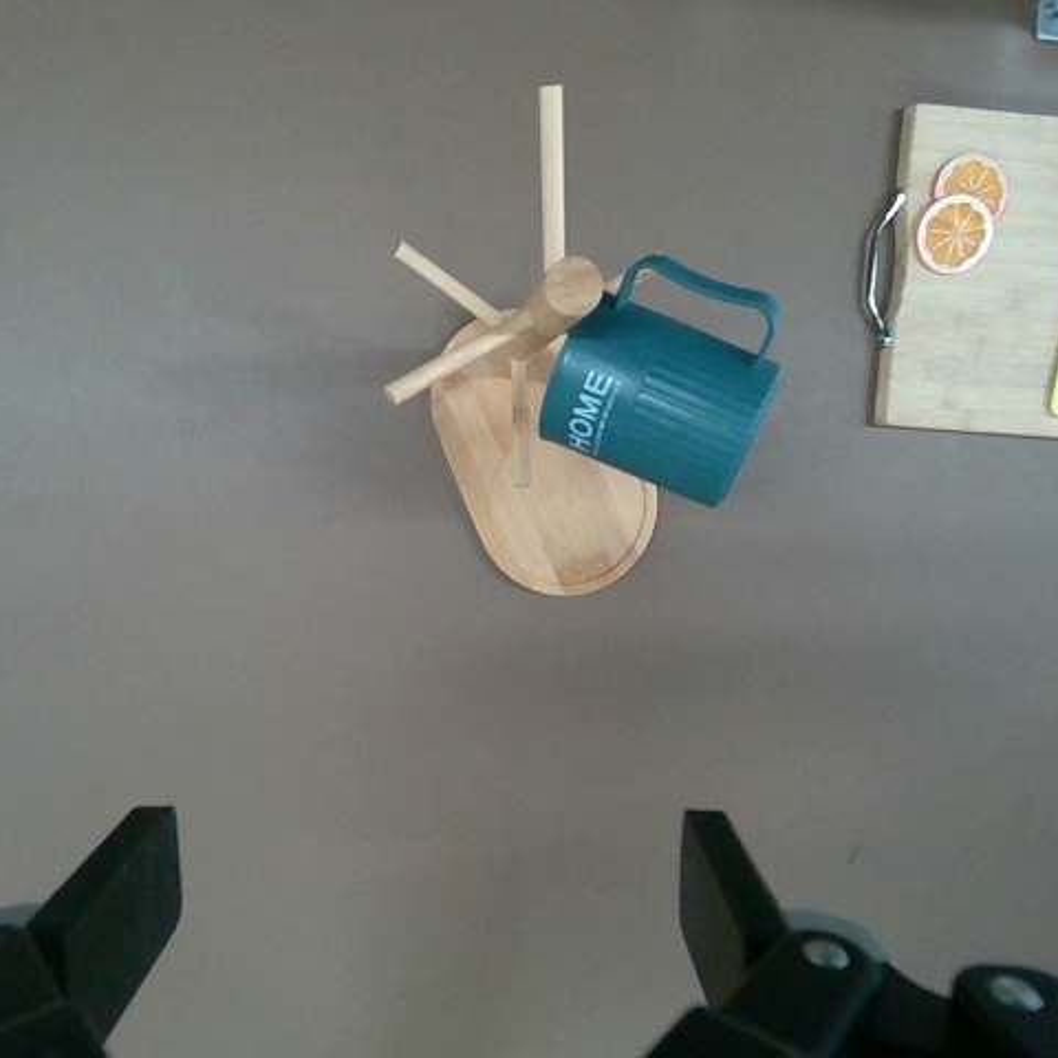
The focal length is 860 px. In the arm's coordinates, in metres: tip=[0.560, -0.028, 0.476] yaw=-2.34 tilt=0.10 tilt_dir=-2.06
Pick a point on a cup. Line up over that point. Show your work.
Cup: at (664, 402)
Spot straight below the gripper: (411, 583)
Gap right in the picture ≈ 0.113 m
Gap up in the picture ≈ 0.107 m
Picture right, in the arm's axes = (cos(yaw), sin(yaw)) = (cos(-2.34), sin(-2.34)) = (-0.696, -0.718)
Picture up, in the arm's axes = (-sin(yaw), cos(yaw)) = (0.718, -0.696)
Move = gap right * picture right + gap up * picture up = 0.113 * (-0.696, -0.718) + 0.107 * (0.718, -0.696) = (-0.002, -0.156) m
New position = tip + move = (0.560, -0.028) + (-0.002, -0.156) = (0.558, -0.184) m
Distance to move = sqrt((-0.002)^2 + (-0.156)^2) = 0.156 m
Lined up already (within 0.02 m)? 0.156 >= 0.02, so no
